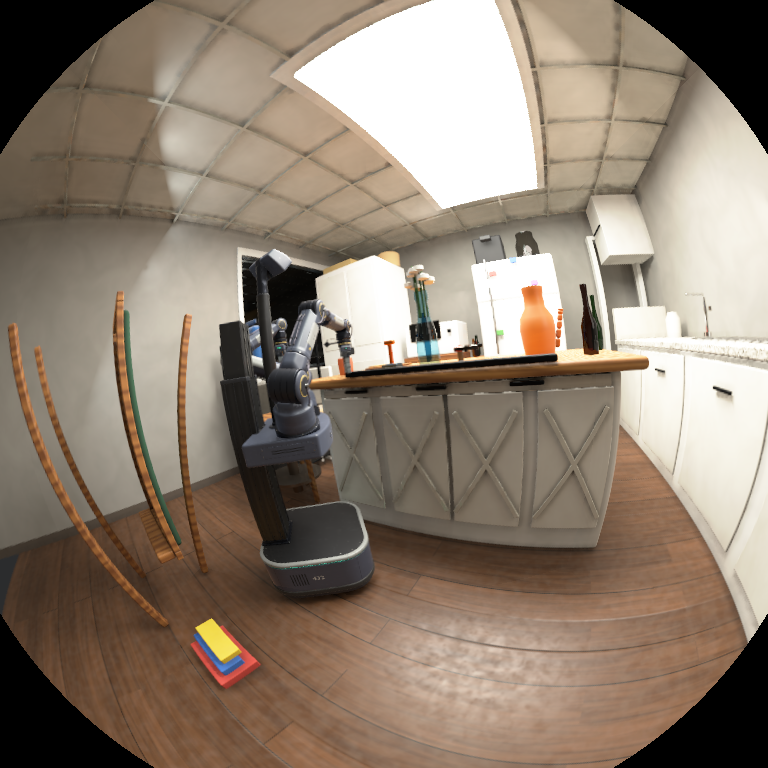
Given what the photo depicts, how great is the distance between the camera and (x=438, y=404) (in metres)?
1.14

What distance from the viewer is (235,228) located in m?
2.37

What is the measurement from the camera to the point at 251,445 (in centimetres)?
78.1

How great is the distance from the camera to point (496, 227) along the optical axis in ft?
10.06

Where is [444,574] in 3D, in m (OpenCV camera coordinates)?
(0.270, 0.850, 0.974)

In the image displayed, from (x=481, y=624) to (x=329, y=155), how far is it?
9.755 ft

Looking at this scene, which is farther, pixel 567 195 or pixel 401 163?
pixel 567 195

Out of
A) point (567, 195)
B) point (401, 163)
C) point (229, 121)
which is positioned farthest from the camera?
point (567, 195)

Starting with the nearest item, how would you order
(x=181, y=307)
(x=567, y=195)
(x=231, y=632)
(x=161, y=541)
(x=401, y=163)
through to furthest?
(x=231, y=632), (x=161, y=541), (x=401, y=163), (x=181, y=307), (x=567, y=195)

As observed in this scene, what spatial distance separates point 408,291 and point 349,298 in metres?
1.26

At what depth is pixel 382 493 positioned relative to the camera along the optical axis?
1386 millimetres

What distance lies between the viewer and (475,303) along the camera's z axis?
3.44 metres

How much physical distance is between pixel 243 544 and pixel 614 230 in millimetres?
4371

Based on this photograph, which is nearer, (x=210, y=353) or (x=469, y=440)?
(x=469, y=440)

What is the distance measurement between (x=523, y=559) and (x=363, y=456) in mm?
980

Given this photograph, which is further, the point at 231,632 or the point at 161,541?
the point at 161,541

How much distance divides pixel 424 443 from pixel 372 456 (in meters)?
0.33

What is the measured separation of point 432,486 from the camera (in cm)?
120.3

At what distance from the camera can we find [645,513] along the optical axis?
0.85m

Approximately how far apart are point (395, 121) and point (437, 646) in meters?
2.73

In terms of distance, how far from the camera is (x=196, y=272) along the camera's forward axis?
81.35 inches

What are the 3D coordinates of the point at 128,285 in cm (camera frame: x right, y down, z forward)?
(-221.8, -85.5, 147.4)

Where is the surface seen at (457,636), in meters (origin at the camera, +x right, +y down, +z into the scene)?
(0.258, 0.887, 0.626)
